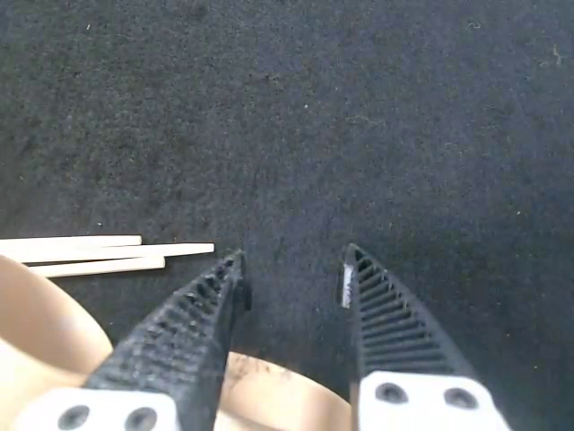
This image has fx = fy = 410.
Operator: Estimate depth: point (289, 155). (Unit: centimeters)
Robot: About 21 centimeters
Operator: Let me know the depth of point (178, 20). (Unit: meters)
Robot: About 0.23 meters
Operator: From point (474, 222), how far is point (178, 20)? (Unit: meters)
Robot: About 0.19 meters
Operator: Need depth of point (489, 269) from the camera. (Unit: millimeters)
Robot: About 193 millimeters
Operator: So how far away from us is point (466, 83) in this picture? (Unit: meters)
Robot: About 0.22 meters
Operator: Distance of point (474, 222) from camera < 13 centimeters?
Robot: No
